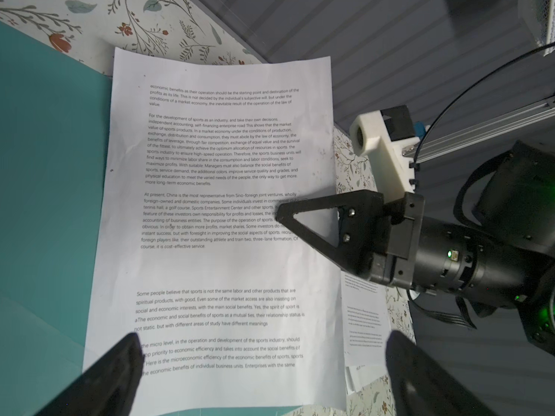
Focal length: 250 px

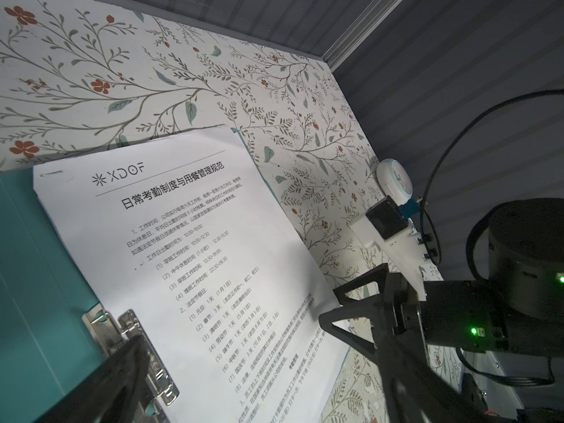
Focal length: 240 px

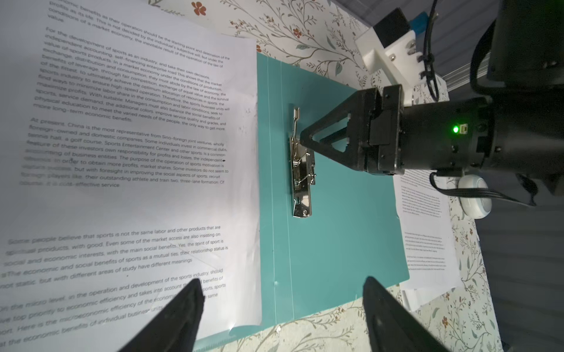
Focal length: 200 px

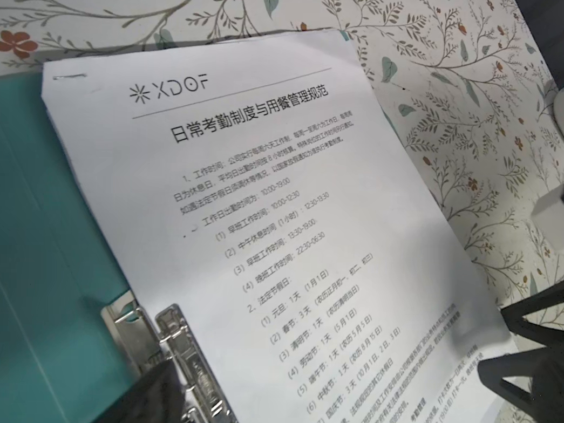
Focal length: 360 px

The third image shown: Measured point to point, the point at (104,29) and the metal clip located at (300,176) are 23 cm apart.
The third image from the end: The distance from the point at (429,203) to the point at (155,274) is 68 cm.
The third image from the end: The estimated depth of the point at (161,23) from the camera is 30 cm.
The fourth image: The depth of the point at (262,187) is 23 cm.
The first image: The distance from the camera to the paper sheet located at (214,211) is 23 cm.
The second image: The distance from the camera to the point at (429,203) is 66 cm.
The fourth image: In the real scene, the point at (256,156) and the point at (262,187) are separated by 2 cm, point to point.
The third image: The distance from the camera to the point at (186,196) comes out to 19 cm.
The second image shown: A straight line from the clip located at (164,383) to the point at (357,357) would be 25 cm long.
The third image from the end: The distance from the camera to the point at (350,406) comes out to 28 cm.
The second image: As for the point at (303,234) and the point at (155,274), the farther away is the point at (303,234).
